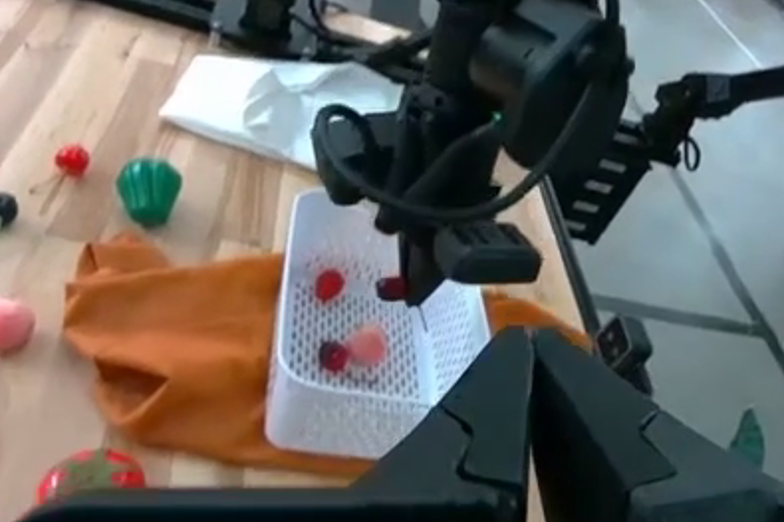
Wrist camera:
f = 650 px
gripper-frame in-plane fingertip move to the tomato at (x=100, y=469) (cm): left by 21.8 and down by 17.6
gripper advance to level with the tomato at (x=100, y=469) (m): 0.187
